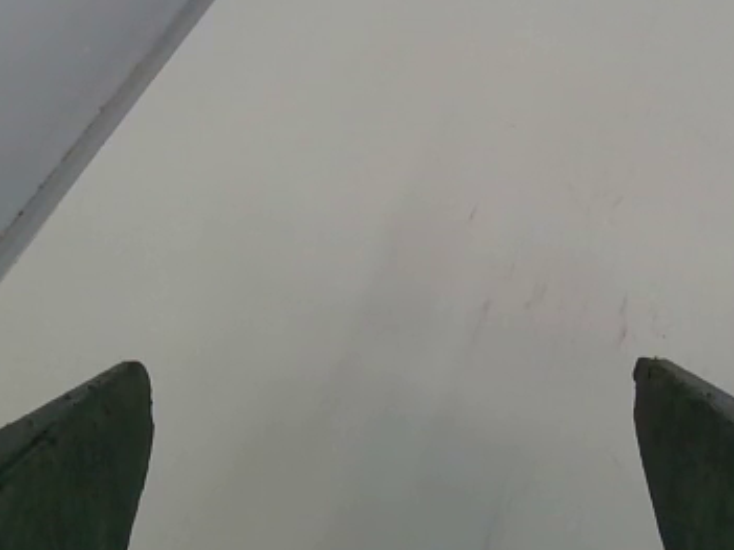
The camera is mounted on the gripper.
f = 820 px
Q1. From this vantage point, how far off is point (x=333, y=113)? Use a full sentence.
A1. Looking through the camera, point (x=333, y=113) is about 36.8 cm away.

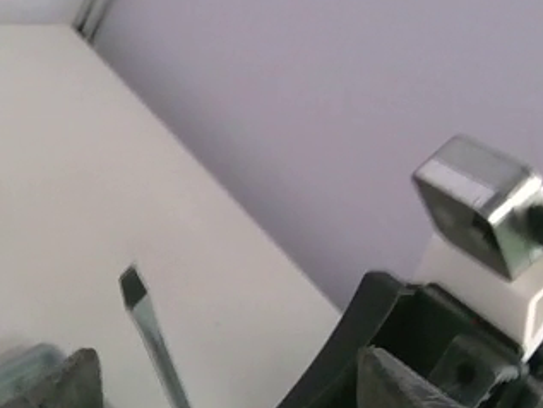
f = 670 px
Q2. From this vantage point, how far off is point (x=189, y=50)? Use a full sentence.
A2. Looking through the camera, point (x=189, y=50) is about 96.1 cm away.

